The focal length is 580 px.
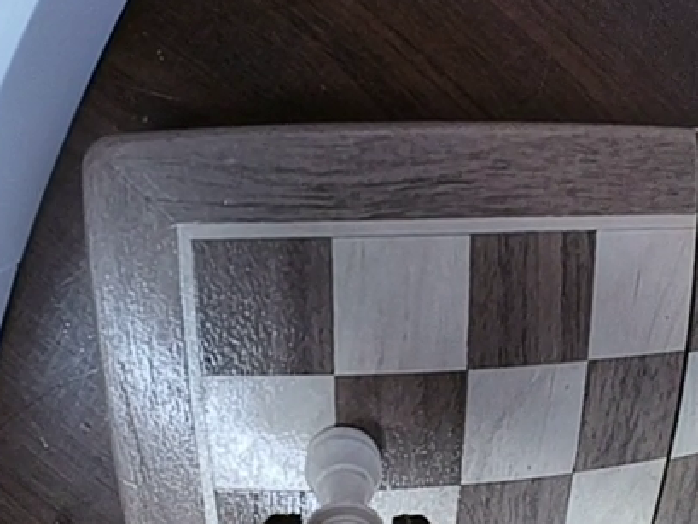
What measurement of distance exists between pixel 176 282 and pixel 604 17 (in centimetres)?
12.9

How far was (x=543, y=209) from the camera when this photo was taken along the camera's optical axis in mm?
121

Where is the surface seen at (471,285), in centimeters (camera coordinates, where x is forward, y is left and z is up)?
(12.3, -2.6, -0.5)

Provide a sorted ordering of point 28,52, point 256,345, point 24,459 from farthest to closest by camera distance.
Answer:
point 24,459 → point 256,345 → point 28,52

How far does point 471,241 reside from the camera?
122 mm

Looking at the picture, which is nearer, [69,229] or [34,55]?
[34,55]

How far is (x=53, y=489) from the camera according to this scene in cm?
15.7

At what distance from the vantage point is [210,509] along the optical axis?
0.132 meters

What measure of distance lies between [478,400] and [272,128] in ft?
0.248

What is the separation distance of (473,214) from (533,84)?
0.152 ft

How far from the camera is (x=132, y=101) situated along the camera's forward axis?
0.452 feet

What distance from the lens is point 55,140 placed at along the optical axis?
0.132 m

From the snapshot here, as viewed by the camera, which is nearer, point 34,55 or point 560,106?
point 34,55

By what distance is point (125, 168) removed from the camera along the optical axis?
11.7 cm

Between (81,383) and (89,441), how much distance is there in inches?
0.73

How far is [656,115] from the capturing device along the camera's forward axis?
14.3 cm

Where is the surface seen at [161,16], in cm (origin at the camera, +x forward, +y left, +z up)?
(13.4, 4.8, 6.3)

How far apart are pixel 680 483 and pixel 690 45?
0.124 metres

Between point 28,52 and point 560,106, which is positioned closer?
point 28,52

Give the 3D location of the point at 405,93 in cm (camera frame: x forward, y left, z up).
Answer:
(14.0, -1.4, 4.2)

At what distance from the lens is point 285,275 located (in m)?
0.122

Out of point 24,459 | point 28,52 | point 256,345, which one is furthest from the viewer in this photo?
point 24,459

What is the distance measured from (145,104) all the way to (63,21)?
3.5cm
